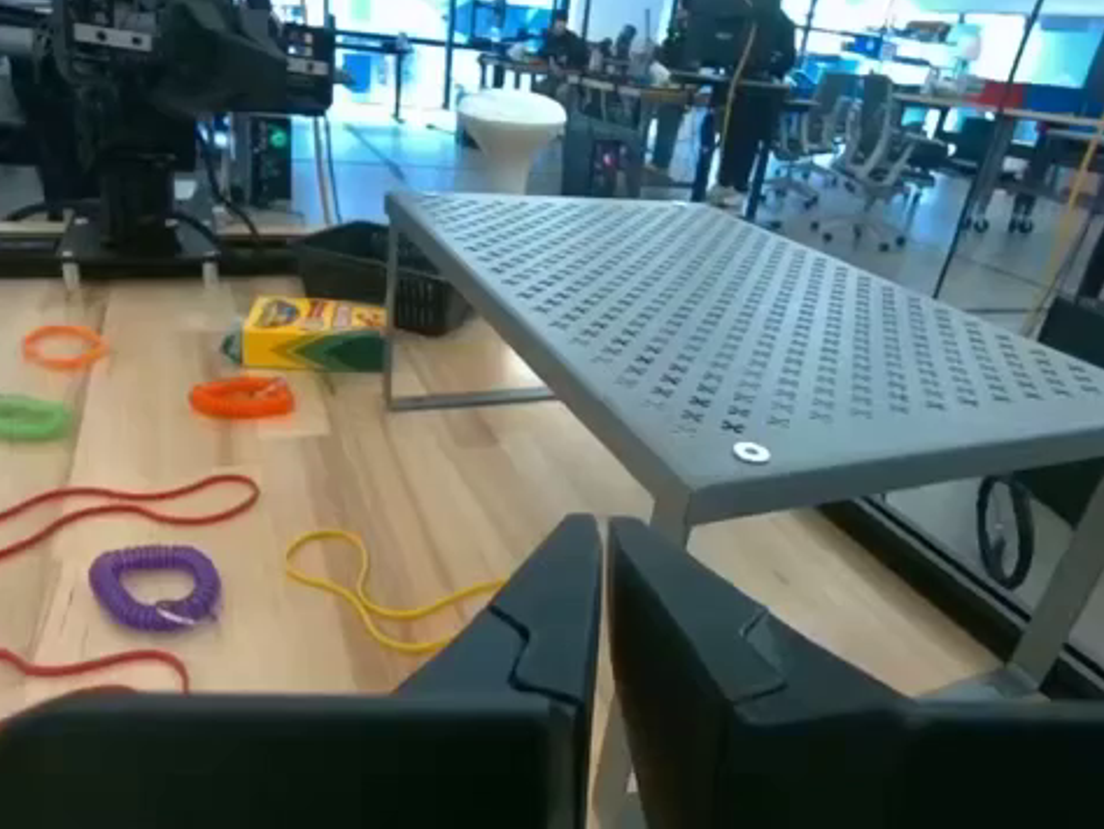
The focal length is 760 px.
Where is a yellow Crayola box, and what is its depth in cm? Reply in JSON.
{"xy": [301, 331], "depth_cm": 51.7}
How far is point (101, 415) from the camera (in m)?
0.438
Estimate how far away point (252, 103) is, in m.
0.486
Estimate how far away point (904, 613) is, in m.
0.362
